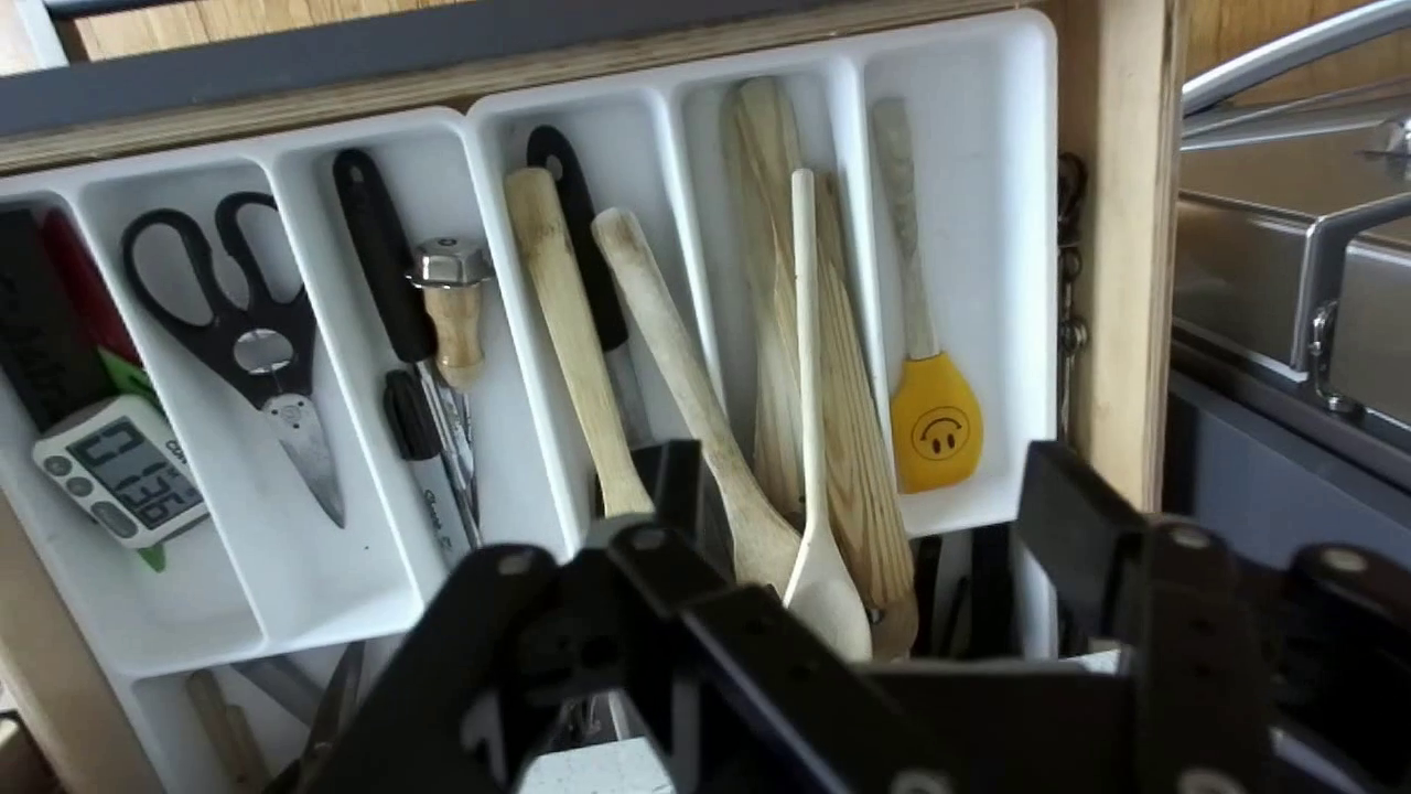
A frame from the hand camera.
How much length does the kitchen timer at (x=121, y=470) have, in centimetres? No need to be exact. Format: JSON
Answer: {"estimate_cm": 9}
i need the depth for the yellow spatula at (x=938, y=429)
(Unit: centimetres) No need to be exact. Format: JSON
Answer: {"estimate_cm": 49}
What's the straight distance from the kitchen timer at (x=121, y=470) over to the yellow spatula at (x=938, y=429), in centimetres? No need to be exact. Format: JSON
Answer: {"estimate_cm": 47}
